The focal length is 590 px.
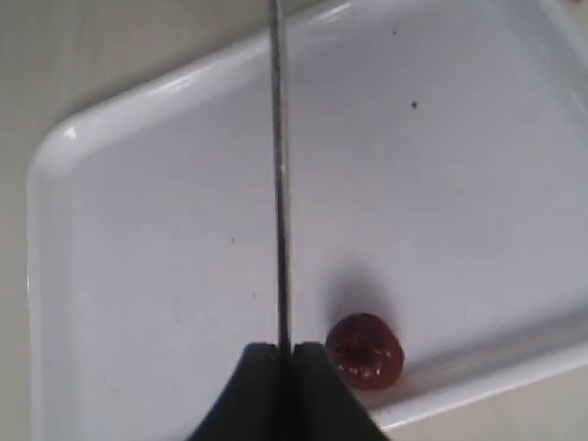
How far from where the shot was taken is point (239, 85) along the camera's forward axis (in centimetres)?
29.5

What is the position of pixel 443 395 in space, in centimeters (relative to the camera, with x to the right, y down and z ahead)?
(5.0, 5.8, 19.9)

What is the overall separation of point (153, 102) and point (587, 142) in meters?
0.199

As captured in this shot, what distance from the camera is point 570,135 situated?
23.3 cm

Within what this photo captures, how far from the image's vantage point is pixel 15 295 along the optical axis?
0.283 m

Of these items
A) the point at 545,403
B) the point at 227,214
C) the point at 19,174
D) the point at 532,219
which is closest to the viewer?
the point at 545,403

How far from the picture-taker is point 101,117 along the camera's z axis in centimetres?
30.6

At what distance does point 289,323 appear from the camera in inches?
9.07

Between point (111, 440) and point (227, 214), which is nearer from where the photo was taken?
point (111, 440)

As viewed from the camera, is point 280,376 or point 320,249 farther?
point 320,249

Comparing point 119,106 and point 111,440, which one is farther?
point 119,106

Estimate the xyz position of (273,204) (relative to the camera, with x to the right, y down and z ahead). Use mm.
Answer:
(-9, -7, 259)

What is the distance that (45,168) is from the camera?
1.002 ft

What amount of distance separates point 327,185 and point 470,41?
0.091 meters

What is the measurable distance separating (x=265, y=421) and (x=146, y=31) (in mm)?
295

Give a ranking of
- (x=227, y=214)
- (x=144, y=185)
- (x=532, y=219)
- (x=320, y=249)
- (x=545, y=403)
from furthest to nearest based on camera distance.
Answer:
(x=144, y=185), (x=227, y=214), (x=320, y=249), (x=532, y=219), (x=545, y=403)

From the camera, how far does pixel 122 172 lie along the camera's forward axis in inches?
11.59

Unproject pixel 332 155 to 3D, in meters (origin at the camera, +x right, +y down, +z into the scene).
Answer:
(0.017, -0.029, 0.261)

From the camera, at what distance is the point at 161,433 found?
0.757 feet

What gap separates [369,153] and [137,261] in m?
0.115

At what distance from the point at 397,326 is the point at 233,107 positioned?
136mm

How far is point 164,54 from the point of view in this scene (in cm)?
32.3

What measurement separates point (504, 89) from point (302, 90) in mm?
90
